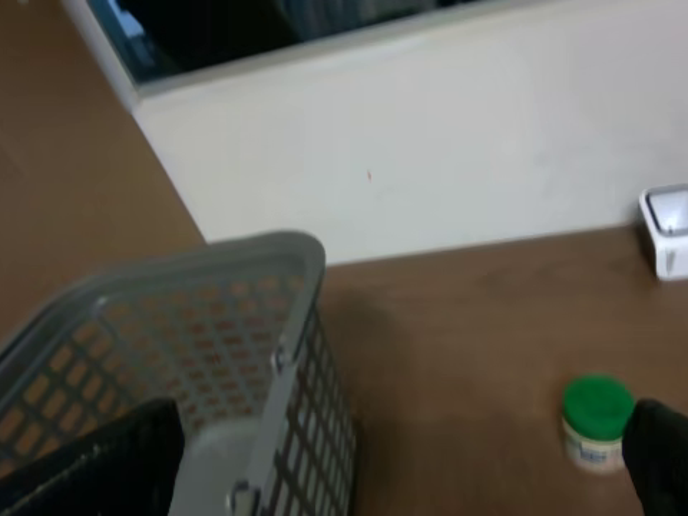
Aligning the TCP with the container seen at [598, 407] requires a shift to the right.
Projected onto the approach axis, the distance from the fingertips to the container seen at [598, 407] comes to 27cm.
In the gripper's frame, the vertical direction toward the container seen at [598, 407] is down.
